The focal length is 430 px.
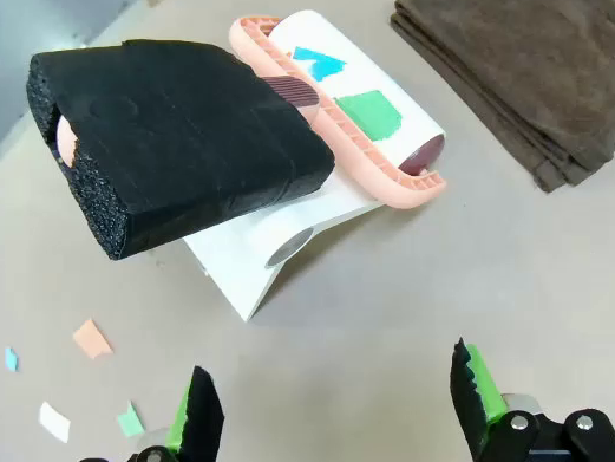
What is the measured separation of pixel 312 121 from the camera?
0.178 meters

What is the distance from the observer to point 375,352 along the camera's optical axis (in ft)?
0.750

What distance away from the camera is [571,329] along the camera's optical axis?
0.697ft

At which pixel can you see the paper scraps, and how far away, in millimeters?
(92, 338), 257 millimeters

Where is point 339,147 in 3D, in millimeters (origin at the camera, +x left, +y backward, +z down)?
(-13, -175, -35)

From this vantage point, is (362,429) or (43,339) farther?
(43,339)

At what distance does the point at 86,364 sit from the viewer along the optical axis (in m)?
0.254

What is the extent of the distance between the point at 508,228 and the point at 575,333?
76 mm

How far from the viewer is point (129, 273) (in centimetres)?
26.0

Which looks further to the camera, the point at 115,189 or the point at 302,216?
the point at 302,216

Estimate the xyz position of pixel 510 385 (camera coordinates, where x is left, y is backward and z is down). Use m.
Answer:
(-0.116, -0.213, 0.087)

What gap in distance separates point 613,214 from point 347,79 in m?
0.184

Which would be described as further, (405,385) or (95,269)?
(95,269)

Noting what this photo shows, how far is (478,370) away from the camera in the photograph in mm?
111

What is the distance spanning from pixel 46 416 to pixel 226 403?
0.150 m

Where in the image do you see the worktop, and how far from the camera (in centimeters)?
(425, 306), 22.9 centimeters

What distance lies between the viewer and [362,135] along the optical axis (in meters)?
0.178

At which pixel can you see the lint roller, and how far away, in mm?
(342,105), 185 mm

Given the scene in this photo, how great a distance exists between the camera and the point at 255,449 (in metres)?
0.229

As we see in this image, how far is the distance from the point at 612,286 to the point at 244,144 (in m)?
0.228
